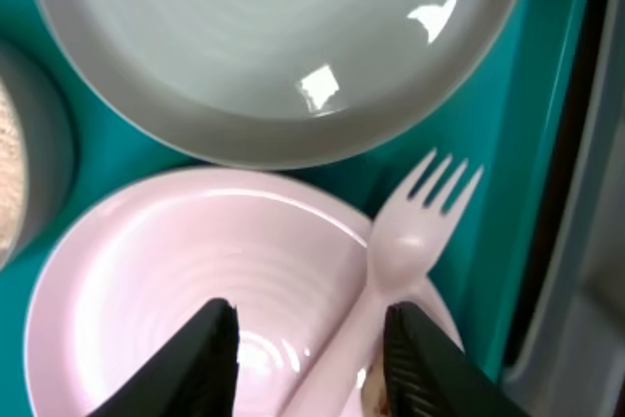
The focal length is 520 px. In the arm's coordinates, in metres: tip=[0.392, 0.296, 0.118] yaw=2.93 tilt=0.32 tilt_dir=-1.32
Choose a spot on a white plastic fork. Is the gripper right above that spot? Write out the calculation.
White plastic fork: at (413, 229)
Where the gripper would land: (353, 179)
Error right in the picture ≈ 0.023 m
Error up in the picture ≈ -0.011 m
Picture right, in the arm's axes = (cos(yaw), sin(yaw)) = (cos(2.93), sin(2.93)) = (-0.978, 0.210)
Picture up, in the arm's axes = (-sin(yaw), cos(yaw)) = (-0.210, -0.978)
Move = error right · picture right + error up · picture up = 0.023 · (-0.978, 0.210) + (-0.011) · (-0.210, -0.978) = (-0.020, 0.016) m
New position = tip + move = (0.392, 0.296) + (-0.020, 0.016) = (0.372, 0.312) m
Distance to move = √((-0.020)² + 0.016²) = 0.026 m
Lined up (within 0.02 m)? 0.026 ≥ 0.02, so no
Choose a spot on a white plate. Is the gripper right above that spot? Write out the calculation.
White plate: at (237, 235)
Where the gripper would land: (353, 179)
Error right in the picture ≈ -0.049 m
Error up in the picture ≈ -0.026 m
Picture right, in the arm's axes = (cos(yaw), sin(yaw)) = (cos(2.93), sin(2.93)) = (-0.978, 0.210)
Picture up, in the arm's axes = (-sin(yaw), cos(yaw)) = (-0.210, -0.978)
Move = error right · picture right + error up · picture up = -0.049 · (-0.978, 0.210) + (-0.026) · (-0.210, -0.978) = (0.053, 0.015) m
New position = tip + move = (0.392, 0.296) + (0.053, 0.015) = (0.445, 0.311) m
Distance to move = √(0.053² + 0.015²) = 0.055 m
Lined up (within 0.02 m)? 0.055 ≥ 0.02, so no
